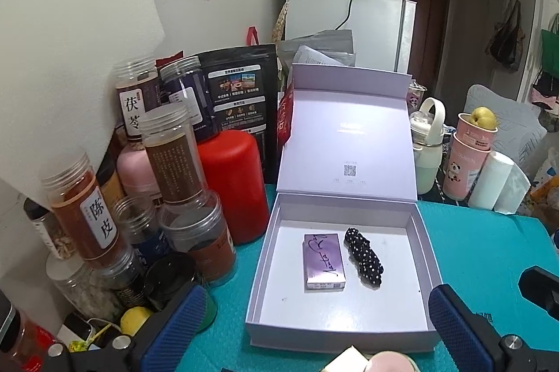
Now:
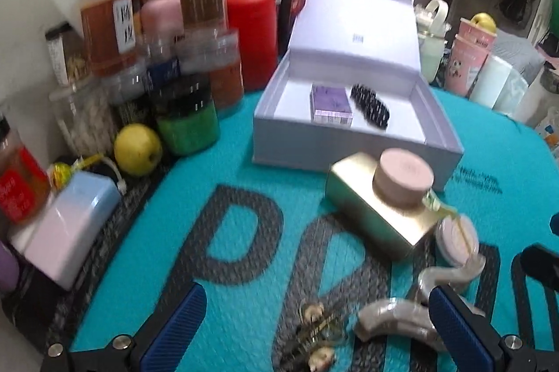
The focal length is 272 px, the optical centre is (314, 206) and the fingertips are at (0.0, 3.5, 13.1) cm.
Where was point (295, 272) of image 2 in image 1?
out of view
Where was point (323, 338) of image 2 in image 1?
out of view
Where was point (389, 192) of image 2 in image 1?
out of view
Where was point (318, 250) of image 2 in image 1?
out of view
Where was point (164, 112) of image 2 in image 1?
[160, 307]
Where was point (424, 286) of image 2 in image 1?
out of view
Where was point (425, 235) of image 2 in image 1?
out of view
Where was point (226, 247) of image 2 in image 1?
out of view
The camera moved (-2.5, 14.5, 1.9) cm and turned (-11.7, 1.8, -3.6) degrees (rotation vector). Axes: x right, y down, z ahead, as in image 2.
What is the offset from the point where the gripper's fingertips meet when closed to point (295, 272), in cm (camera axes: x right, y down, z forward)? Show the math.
Same point in image 1: out of view, so can't triangulate
Depth by eye ~ 21.2 cm
Right of the camera ~ -1.5 cm
Down from the camera ~ 5.3 cm
From the fingertips = (right, down, depth) - fingertips = (-1.5, 5.3, 21.2) - (0.0, 3.5, 13.1) = (-1.5, 1.8, 8.1) cm
If I closed now, would that point be between the fingertips? no
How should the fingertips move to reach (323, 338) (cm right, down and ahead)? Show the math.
Same point in image 1: out of view, so can't triangulate
Depth by eye ~ 15.3 cm
Right of the camera ~ 0.6 cm
Down from the camera ~ 8.2 cm
From the fingertips = (right, down, depth) - fingertips = (0.6, 8.2, 15.3) - (0.0, 3.5, 13.1) = (0.6, 4.7, 2.2) cm
If I closed now, would that point be between the fingertips? no
